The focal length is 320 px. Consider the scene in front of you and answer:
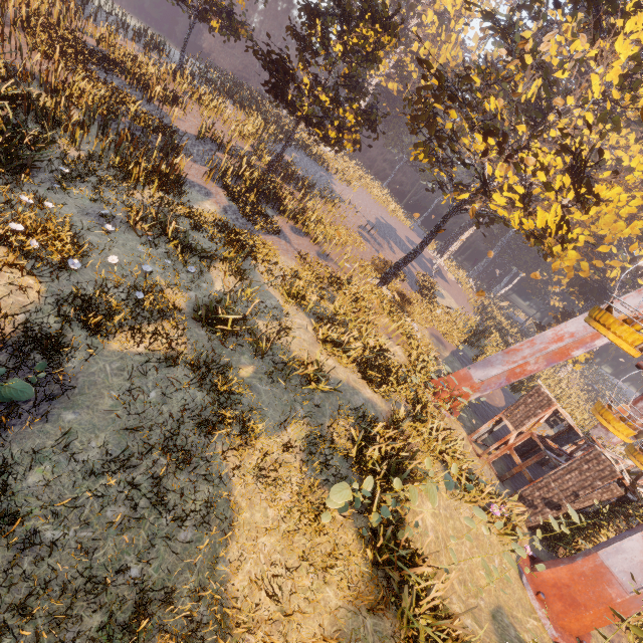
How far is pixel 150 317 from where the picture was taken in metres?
8.20

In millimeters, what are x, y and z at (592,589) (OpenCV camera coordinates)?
(8073, 7983, 9586)

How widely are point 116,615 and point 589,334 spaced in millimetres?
17855

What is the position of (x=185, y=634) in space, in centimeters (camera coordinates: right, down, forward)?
(-207, 475, 488)

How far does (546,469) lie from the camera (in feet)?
60.7

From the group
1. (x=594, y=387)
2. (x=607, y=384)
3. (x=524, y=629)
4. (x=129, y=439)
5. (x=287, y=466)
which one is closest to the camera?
(x=129, y=439)

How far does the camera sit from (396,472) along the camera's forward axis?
9.56 meters

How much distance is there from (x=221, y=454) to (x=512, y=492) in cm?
1366

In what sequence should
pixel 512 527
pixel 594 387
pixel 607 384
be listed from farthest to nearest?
pixel 607 384 → pixel 594 387 → pixel 512 527

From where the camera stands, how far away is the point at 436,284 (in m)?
34.8

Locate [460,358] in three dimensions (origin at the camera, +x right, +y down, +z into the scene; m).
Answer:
(10.06, 2.65, 23.23)

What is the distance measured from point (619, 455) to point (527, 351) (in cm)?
904

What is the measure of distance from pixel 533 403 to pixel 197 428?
13.5 metres

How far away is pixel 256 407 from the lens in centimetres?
820

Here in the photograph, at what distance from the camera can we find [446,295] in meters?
34.4

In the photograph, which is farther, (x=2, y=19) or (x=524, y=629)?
(x=2, y=19)

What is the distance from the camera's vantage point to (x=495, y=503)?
35.1 ft

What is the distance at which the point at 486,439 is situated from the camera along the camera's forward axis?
54.8 feet

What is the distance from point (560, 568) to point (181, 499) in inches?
468

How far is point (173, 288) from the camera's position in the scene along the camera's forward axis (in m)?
9.85

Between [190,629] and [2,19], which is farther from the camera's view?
[2,19]

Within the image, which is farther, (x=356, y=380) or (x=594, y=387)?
(x=594, y=387)

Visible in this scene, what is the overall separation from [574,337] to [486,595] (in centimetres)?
1099
